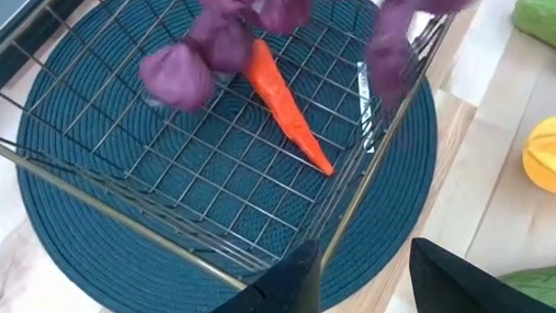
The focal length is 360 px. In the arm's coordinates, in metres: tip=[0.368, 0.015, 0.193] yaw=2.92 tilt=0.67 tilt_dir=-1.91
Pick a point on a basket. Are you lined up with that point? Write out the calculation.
Basket: at (235, 245)
Where the gripper would land if it went straight down: (324, 288)
Gap right in the image ≈ -0.076 m
Gap up in the image ≈ 0.035 m
Image right, in the arm's axes = (cos(yaw), sin(yaw)) = (cos(2.92), sin(2.92)) = (-0.976, 0.220)
Image up, in the arm's axes = (-sin(yaw), cos(yaw)) = (-0.220, -0.976)
Move = gap right × image right + gap up × image up = -0.076 × (-0.976, 0.220) + 0.035 × (-0.220, -0.976) = (0.066, -0.051) m
New position = tip + move = (0.368, 0.015) + (0.066, -0.051) = (0.434, -0.036) m
Distance to move = √(0.066² + (-0.051)²) = 0.083 m
Lined up (within 0.02 m)? 0.083 ≥ 0.02, so no
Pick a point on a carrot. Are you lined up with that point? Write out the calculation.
Carrot: at (264, 76)
Where the gripper would land if it went straight down: (324, 288)
Gap right in the image ≈ -0.055 m
Gap up in the image ≈ 0.177 m
Image right, in the arm's axes = (cos(yaw), sin(yaw)) = (cos(2.92), sin(2.92)) = (-0.976, 0.220)
Image up, in the arm's axes = (-sin(yaw), cos(yaw)) = (-0.220, -0.976)
Move = gap right × image right + gap up × image up = -0.055 × (-0.976, 0.220) + 0.177 × (-0.220, -0.976) = (0.015, -0.185) m
New position = tip + move = (0.368, 0.015) + (0.015, -0.185) = (0.383, -0.170) m
Distance to move = √(0.015² + (-0.185)²) = 0.186 m
Lined up (within 0.02 m)? 0.186 ≥ 0.02, so no
